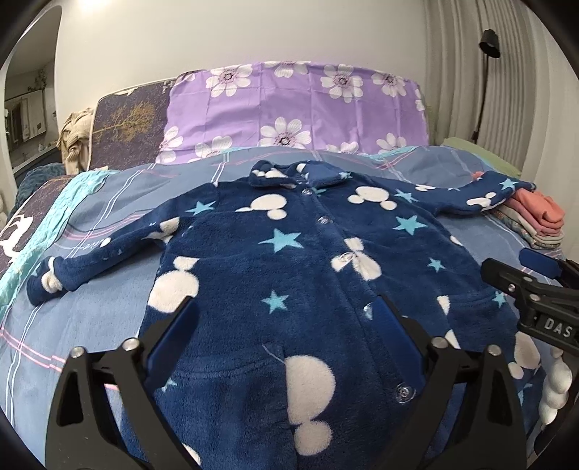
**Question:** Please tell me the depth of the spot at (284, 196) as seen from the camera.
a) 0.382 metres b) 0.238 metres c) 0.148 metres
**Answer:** a) 0.382 metres

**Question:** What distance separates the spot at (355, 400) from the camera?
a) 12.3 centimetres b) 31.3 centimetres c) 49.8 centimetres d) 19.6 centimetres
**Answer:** a) 12.3 centimetres

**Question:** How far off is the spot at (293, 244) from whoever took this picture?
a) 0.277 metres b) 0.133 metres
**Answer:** a) 0.277 metres

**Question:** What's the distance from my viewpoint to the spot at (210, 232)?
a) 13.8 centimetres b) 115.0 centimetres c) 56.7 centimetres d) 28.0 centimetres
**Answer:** d) 28.0 centimetres

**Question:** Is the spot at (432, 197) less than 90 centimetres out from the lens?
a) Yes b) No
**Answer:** a) Yes

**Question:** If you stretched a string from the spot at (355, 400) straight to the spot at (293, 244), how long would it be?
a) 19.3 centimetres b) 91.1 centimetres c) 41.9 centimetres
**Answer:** a) 19.3 centimetres

